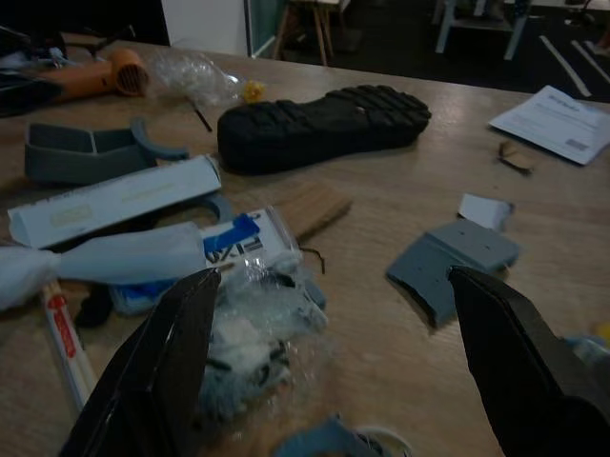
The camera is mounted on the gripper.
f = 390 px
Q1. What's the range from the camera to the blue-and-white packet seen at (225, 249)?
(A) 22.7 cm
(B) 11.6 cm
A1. (A)

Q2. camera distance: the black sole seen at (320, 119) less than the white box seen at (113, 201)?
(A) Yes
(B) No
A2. (B)

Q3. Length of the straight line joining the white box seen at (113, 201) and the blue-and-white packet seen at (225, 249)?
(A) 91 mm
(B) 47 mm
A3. (A)

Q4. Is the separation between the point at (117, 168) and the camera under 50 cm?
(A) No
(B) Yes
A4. (B)

